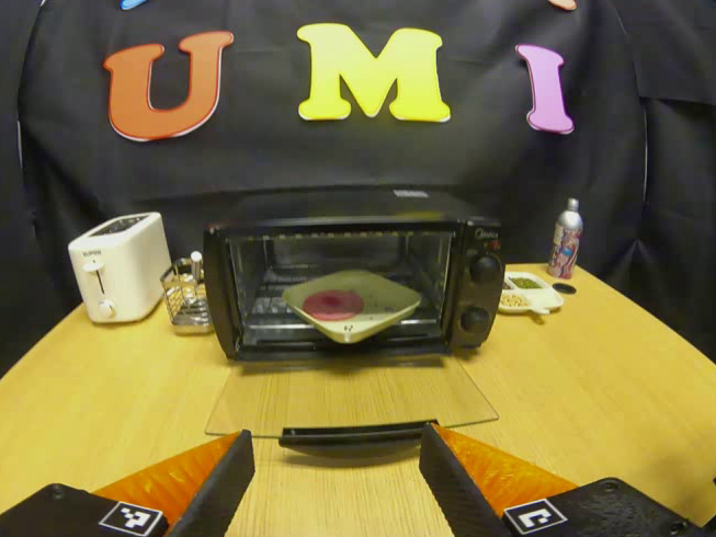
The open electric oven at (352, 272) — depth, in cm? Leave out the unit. 50.1
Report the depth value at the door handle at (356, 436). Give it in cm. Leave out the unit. 25.7
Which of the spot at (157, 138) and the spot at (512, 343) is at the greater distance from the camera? spot at (157, 138)
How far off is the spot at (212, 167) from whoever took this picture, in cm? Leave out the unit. 64.9
